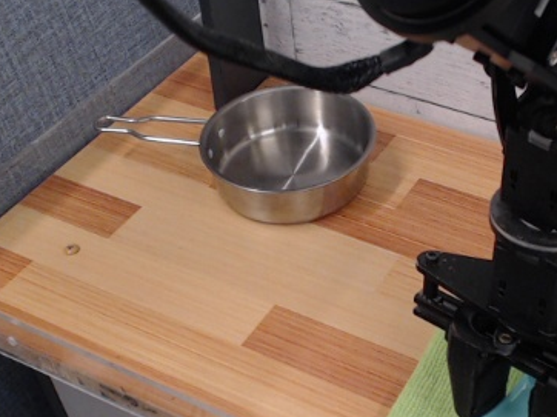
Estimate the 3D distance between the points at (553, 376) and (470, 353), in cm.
3.3
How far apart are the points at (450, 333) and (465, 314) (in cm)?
1.0
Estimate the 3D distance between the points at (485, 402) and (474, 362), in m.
0.04
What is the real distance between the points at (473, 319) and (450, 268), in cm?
2.1
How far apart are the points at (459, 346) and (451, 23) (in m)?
0.18
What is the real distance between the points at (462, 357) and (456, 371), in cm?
1.0
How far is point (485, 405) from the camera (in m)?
0.39
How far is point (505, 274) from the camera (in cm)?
32.7
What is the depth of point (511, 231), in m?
0.30
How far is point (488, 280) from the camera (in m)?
0.35
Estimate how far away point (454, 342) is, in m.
0.36
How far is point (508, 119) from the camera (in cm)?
29.4
